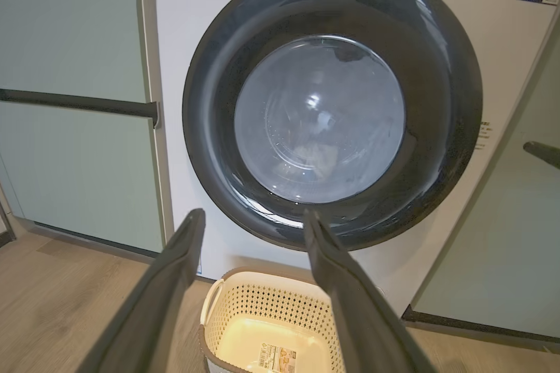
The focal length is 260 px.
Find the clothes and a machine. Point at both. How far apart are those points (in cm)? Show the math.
Clothes: pixel (313, 158), depth ≈ 49.3 cm
Machine: pixel (253, 213), depth ≈ 53.0 cm
Gap across the image ≈ 16.2 cm
Depth gap = 53.0 − 49.3 = 3.7 cm
Straight-line distance = √(gap across the image² + depth gap²) = √(16.2² + 3.7²) = 16.6 cm
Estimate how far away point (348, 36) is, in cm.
37.1
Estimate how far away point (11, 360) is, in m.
0.528
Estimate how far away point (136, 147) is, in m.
0.570
